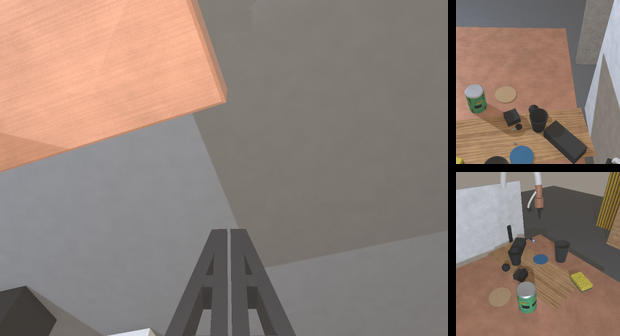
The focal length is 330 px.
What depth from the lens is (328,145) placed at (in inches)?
43.43

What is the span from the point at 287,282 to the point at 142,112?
1398mm

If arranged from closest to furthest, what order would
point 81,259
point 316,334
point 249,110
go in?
point 249,110
point 81,259
point 316,334

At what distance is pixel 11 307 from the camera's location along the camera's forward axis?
142.1 centimetres

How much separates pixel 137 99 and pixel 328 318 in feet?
5.421

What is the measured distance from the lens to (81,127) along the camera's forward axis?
20.5 cm

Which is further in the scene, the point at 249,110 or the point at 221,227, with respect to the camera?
the point at 221,227

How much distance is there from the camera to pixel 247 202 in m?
1.234

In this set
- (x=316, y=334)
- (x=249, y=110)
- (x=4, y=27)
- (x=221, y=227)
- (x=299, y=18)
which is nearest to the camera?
(x=4, y=27)

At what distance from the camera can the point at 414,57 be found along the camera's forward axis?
0.952m

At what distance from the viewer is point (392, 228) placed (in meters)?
1.275

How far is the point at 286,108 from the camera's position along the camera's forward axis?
1.044 m

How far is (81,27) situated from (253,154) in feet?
3.187

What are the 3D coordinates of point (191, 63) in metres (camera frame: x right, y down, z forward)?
(-0.018, -0.057, 0.183)

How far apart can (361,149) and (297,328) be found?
983 millimetres

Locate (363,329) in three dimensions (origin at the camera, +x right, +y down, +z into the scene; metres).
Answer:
(0.673, 0.777, 1.598)

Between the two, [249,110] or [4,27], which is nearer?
[4,27]

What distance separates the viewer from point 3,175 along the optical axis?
3.975 ft

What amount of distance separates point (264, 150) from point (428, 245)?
0.790m

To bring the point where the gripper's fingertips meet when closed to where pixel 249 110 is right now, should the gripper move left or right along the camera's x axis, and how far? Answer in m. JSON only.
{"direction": "right", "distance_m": 0.082}

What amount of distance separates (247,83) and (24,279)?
1331 millimetres

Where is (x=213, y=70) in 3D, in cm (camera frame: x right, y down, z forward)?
(-0.6, -5.5, 18.6)

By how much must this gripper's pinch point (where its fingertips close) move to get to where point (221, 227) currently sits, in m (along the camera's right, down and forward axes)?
(-0.011, 0.216, 1.211)

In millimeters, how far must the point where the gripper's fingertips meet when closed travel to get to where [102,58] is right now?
139

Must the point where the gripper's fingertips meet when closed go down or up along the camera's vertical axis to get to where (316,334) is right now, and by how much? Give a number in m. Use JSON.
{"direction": "down", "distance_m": 0.798}

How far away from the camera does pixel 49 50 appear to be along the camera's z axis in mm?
182

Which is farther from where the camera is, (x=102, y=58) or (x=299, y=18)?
(x=299, y=18)
